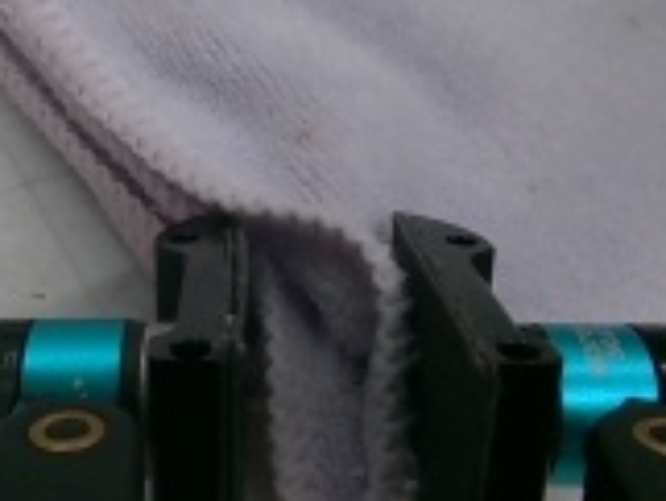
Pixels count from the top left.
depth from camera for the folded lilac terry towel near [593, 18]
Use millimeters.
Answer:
About 154 millimeters
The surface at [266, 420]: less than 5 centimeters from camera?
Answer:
Nope
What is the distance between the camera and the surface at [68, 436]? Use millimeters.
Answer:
About 66 millimeters
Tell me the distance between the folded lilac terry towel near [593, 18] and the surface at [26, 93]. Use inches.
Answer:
About 3.8 inches
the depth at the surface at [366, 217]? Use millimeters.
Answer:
About 103 millimeters
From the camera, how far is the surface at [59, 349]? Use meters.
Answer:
About 0.074 meters
